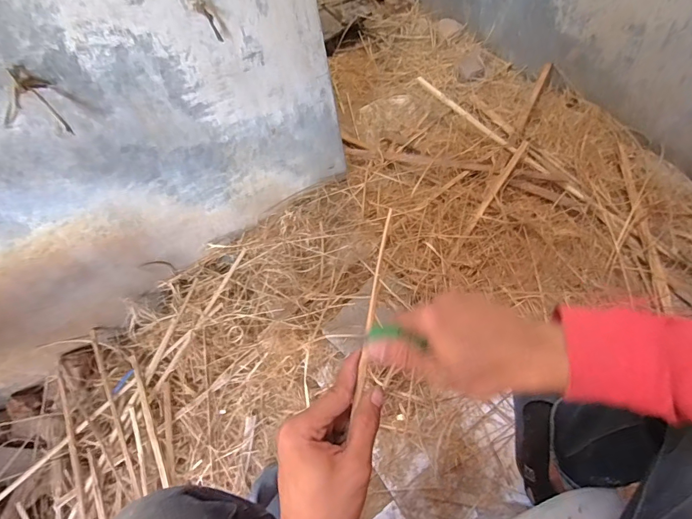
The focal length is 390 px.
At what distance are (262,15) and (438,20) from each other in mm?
1005

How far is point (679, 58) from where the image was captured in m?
0.823

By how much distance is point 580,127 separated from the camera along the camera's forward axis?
1037mm

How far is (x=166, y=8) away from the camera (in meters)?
0.569

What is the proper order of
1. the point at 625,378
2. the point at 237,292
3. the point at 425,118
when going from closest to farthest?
the point at 625,378 < the point at 237,292 < the point at 425,118

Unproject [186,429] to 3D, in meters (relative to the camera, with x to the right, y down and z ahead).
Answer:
(-0.323, 0.350, 0.847)

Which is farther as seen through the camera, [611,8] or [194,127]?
[611,8]

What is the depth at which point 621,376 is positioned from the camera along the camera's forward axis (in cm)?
26.6

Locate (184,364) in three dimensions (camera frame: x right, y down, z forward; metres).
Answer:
(-0.349, 0.230, 0.903)

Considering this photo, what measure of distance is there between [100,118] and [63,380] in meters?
0.593

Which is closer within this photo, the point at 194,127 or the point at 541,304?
the point at 194,127

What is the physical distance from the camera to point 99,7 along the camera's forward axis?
1.737 feet

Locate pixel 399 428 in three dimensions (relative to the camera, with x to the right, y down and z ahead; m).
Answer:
(0.111, 0.340, 0.777)

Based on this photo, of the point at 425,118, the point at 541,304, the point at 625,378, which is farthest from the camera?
the point at 425,118

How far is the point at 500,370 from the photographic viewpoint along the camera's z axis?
289 millimetres

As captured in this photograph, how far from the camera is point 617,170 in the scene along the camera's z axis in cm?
98.3

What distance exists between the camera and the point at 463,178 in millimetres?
999

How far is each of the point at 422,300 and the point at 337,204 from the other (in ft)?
1.171

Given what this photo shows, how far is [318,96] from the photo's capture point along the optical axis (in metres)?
0.824

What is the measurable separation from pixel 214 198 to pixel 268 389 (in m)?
0.426

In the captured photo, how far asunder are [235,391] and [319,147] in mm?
581

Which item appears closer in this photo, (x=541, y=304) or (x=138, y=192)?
(x=138, y=192)

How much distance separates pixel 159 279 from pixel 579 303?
0.970 metres
